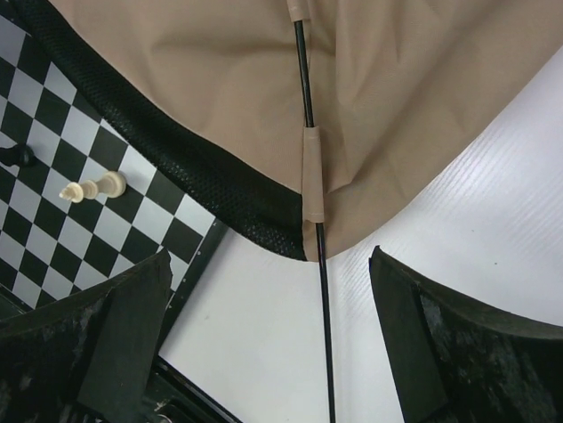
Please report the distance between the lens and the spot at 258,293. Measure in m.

~0.35 metres.

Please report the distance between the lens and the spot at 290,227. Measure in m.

~0.29 metres.

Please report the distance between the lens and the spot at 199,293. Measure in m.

~0.37 metres.

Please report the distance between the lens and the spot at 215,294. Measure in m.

~0.36 metres.

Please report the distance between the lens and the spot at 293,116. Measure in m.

~0.27 metres.

